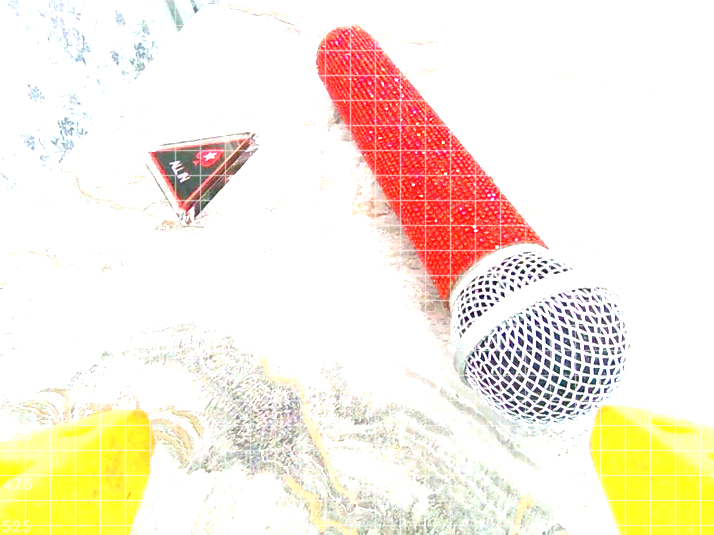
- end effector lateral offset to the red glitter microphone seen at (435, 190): right: 2.4 cm
